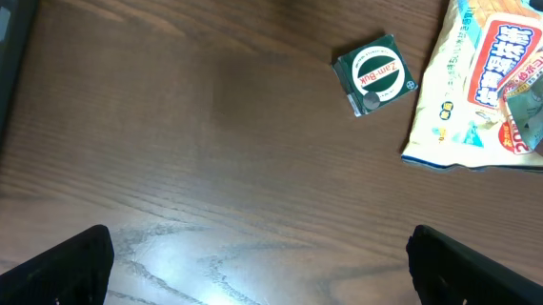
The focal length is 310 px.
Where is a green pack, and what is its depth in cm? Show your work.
Location: (372, 71)
Edges: (344, 89), (404, 61)
Apparent size = √((404 − 344)² + (89 − 61)²) = 66 px
True size ≈ 6.6 cm
Distance from the camera = focal length × true size ÷ apparent size = 310 × 6.6 ÷ 66 = 31.0 cm
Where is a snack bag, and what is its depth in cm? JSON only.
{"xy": [493, 67], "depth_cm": 29.0}
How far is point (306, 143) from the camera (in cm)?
31.8
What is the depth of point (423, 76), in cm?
31.9
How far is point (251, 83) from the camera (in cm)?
31.4
